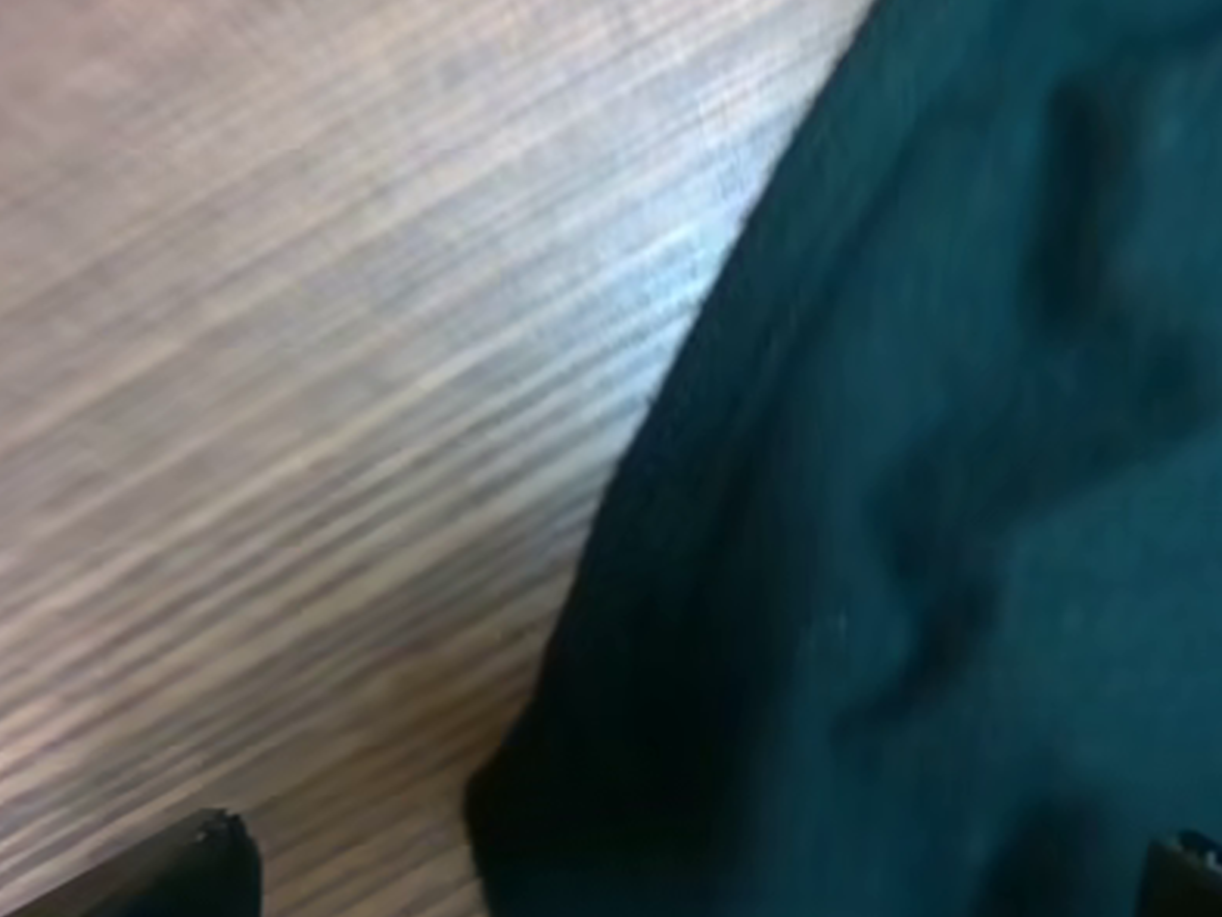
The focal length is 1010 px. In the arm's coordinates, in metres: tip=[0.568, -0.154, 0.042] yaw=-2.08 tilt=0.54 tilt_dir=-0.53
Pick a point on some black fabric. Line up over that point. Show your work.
Black fabric: at (1145, 520)
Spot straight below the gripper: (690, 788)
Gap right in the image ≈ 0.061 m
Gap up in the image ≈ 0.037 m
Image right, in the arm's axes = (cos(yaw), sin(yaw)) = (cos(-2.08), sin(-2.08)) = (-0.487, -0.873)
Image up, in the arm's axes = (-sin(yaw), cos(yaw)) = (0.873, -0.487)
Move = gap right * image right + gap up * image up = 0.061 * (-0.487, -0.873) + 0.037 * (0.873, -0.487) = (0.003, -0.071) m
Target = tip + move = (0.568, -0.154) + (0.003, -0.071) = (0.571, -0.225) m
Length of the move = sqrt(0.003^2 + (-0.071)^2) = 0.071 m
Lined up to begin with (within 0.02 m)? 0.071 >= 0.02, so no
